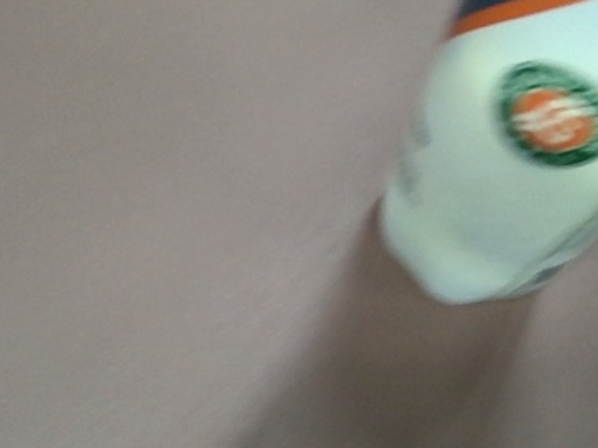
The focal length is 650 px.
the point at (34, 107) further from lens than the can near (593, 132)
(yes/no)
Yes.

